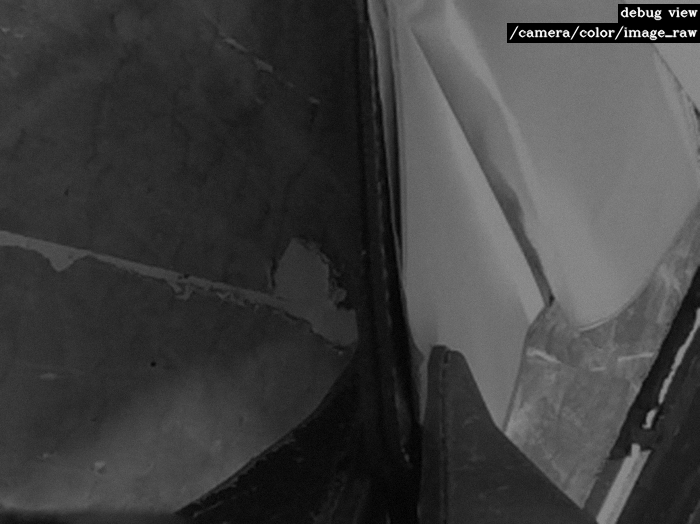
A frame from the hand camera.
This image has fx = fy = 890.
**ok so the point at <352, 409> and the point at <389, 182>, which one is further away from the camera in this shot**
the point at <389, 182>

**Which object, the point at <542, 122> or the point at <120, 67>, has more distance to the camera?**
the point at <542, 122>

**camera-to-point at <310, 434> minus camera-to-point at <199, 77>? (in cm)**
approx. -3.2cm

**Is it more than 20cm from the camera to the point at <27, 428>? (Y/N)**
N

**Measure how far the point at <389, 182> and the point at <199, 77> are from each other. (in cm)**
approx. 3.3cm

